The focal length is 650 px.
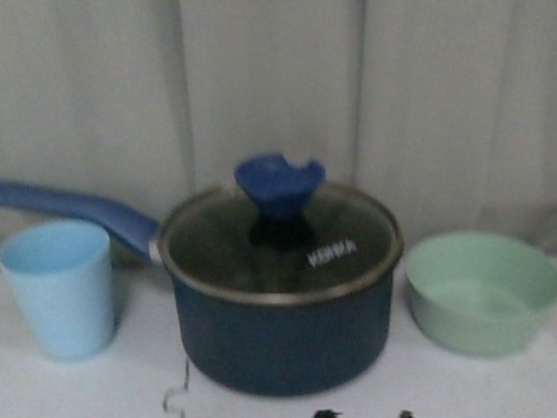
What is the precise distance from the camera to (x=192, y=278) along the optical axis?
409mm

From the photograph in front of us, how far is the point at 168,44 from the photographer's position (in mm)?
473

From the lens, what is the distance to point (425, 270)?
53.4 cm

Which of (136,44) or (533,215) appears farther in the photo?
(533,215)

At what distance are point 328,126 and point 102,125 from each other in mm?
172

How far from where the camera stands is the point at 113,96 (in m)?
0.487

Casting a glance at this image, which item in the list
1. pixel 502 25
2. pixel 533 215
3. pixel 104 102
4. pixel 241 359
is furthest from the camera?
pixel 533 215

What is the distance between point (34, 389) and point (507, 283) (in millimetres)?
379

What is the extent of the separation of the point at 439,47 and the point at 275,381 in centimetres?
26.0

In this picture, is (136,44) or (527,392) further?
(136,44)

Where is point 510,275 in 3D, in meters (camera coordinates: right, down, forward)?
(0.192, 0.055, 0.526)

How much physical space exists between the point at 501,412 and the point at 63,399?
30.3 centimetres

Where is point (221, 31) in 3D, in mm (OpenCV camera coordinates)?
(-39, -121, 459)

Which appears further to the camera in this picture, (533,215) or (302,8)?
(533,215)

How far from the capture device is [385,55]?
1.530 feet

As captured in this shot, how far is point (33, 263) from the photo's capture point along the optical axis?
482mm

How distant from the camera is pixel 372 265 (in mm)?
415

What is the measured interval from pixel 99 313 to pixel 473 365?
11.02 inches

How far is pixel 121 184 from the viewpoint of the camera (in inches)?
20.70

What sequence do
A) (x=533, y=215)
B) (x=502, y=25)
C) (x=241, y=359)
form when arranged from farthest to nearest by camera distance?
(x=533, y=215), (x=502, y=25), (x=241, y=359)

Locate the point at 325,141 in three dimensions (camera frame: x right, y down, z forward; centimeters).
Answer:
(3.7, -5.2, 51.3)

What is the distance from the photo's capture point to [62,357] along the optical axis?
47.9cm

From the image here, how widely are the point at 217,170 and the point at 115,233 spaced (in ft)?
0.306
